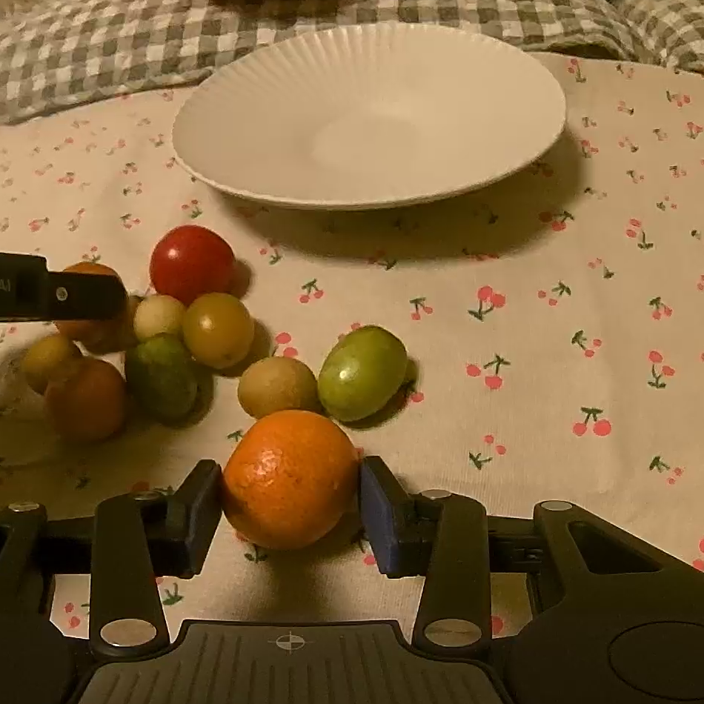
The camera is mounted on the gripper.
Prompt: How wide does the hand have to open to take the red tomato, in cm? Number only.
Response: 3.8

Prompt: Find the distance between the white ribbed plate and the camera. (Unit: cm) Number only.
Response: 31.9

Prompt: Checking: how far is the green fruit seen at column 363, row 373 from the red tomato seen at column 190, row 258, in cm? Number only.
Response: 9.7

